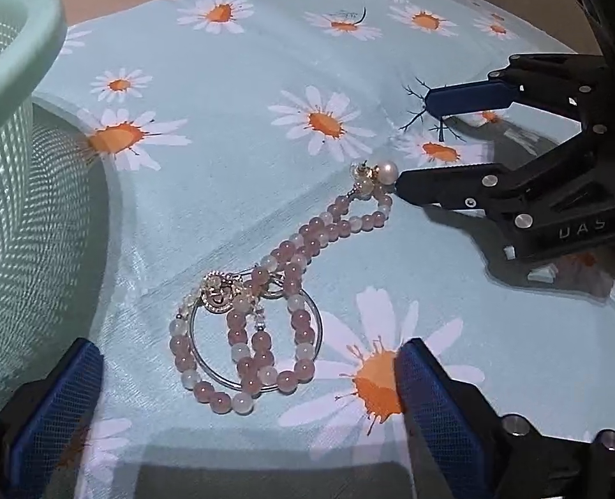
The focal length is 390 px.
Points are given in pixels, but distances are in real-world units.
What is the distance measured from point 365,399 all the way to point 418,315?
1.48 inches

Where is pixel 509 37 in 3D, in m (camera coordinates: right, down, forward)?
(0.225, -0.218, 0.334)

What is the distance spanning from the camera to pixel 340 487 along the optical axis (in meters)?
0.095

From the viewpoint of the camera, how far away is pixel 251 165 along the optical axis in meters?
0.165

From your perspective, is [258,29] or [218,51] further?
[258,29]

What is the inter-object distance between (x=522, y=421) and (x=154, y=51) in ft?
0.848

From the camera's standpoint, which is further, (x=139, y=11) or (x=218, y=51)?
(x=139, y=11)

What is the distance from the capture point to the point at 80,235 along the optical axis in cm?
12.5

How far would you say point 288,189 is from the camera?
162 mm

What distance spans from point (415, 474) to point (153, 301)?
9.8 cm

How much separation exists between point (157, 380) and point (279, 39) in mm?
227

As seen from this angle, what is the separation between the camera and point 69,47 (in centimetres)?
20.2

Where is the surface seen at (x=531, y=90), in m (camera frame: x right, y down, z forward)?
(0.124, -0.082, 0.175)

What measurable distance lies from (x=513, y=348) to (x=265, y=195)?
0.115m

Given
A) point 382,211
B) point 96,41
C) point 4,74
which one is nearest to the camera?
point 4,74

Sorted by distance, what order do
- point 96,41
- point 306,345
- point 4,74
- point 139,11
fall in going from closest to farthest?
point 4,74 → point 306,345 → point 96,41 → point 139,11

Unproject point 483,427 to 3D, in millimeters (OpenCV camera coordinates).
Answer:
(39, 38, 72)

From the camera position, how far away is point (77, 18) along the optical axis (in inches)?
9.11

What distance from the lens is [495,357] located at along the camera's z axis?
12.8cm

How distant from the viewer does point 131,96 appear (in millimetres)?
182

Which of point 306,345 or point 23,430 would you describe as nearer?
point 23,430

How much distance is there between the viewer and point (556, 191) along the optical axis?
130 mm

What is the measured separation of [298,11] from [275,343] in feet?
0.873
